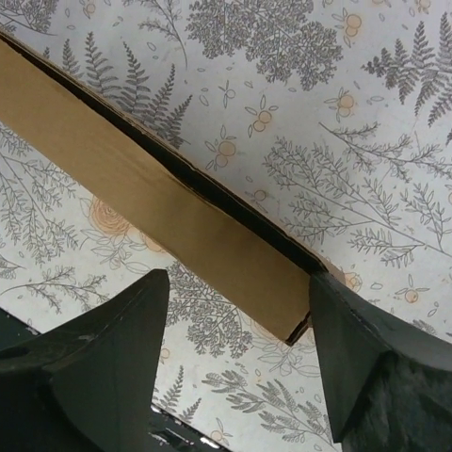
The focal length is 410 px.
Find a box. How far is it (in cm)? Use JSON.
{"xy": [226, 242], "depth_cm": 17.3}
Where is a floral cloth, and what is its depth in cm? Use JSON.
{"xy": [411, 122], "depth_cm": 29.6}
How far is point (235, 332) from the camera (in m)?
0.305
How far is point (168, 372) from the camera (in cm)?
31.0
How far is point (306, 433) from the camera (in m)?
0.300
